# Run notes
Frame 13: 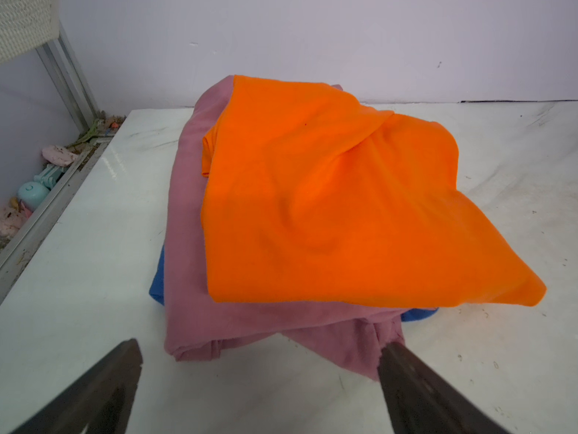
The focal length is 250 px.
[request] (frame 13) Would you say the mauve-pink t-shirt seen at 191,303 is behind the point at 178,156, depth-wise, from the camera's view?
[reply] no
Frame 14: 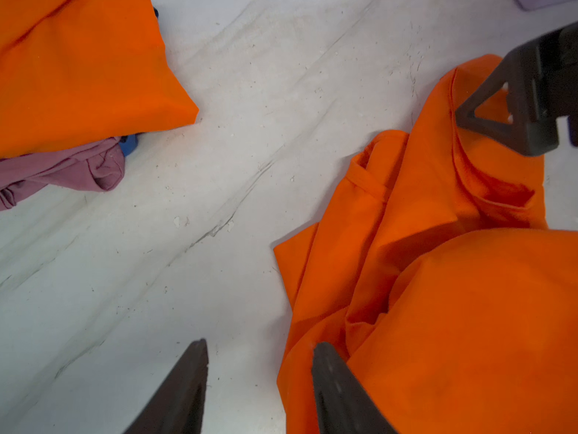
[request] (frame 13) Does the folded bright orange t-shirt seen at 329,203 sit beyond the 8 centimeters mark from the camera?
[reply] yes
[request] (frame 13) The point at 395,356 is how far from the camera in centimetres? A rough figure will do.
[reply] The camera is 9 centimeters from the point at 395,356.
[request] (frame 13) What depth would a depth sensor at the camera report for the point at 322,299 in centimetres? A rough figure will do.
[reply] It's about 12 centimeters away.
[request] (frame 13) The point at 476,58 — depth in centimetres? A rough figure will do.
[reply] Around 39 centimeters.
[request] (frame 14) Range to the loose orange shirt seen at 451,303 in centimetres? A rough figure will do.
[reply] About 16 centimeters.
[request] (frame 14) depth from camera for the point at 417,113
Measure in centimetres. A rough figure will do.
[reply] 28 centimeters or so.
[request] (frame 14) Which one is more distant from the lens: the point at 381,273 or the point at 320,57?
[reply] I think the point at 320,57.
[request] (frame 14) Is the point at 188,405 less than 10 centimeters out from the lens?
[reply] yes
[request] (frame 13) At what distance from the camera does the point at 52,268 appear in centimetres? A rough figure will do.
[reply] Looks like 19 centimeters.
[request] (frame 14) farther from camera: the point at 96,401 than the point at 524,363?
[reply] yes
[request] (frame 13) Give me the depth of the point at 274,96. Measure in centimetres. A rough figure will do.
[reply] Looks like 18 centimeters.
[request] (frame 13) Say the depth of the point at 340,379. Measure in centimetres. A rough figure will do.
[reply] That's 16 centimeters.
